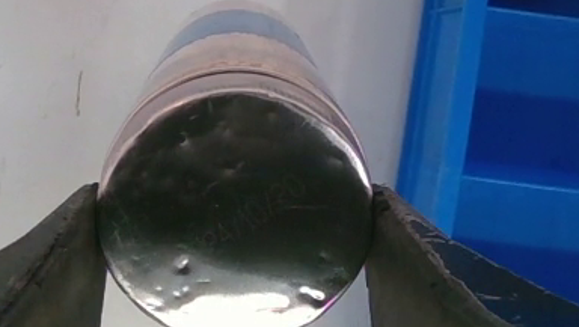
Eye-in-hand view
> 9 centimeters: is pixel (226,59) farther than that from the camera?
yes
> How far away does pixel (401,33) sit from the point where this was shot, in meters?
0.373 meters
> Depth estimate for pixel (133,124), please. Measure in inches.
5.0 inches
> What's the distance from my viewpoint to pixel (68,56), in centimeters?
35.7 centimeters
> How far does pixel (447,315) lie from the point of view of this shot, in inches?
3.4 inches
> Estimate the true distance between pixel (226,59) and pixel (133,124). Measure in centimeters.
2.6 centimeters
